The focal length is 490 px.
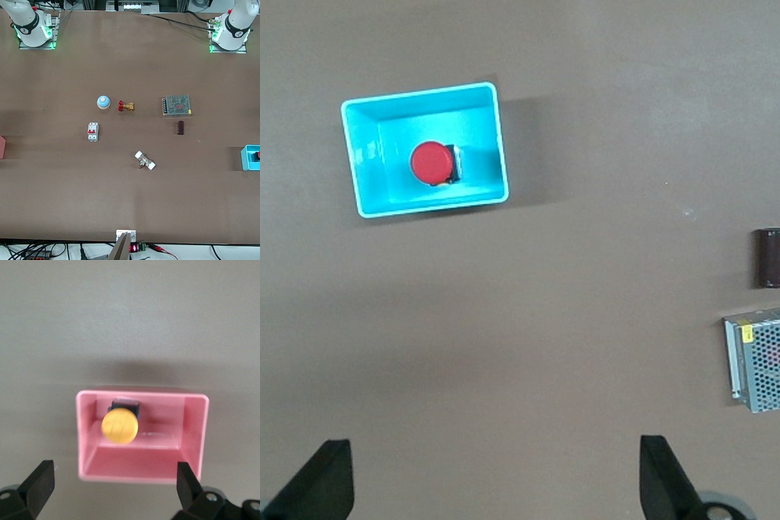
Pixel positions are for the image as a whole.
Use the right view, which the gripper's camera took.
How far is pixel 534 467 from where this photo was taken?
0.572 meters

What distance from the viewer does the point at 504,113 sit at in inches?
20.12

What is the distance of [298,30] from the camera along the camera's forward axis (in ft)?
1.665

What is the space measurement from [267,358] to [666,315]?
17.98 inches

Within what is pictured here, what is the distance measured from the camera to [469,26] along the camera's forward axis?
49.9 cm

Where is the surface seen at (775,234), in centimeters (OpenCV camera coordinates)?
(26.5, -2.6, 49.9)

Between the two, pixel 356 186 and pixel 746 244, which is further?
pixel 746 244

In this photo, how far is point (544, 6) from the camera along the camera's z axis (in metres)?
0.493

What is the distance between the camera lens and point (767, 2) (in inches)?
18.99

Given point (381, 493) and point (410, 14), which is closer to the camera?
point (410, 14)

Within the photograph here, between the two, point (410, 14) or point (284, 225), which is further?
point (284, 225)

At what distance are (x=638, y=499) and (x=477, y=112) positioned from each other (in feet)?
1.576

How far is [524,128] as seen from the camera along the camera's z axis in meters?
0.513

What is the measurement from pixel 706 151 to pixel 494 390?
0.349 metres

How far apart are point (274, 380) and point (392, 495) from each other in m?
0.196

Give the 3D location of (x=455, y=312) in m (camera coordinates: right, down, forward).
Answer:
(-0.072, 0.059, 0.547)

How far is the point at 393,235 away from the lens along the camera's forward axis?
0.537m
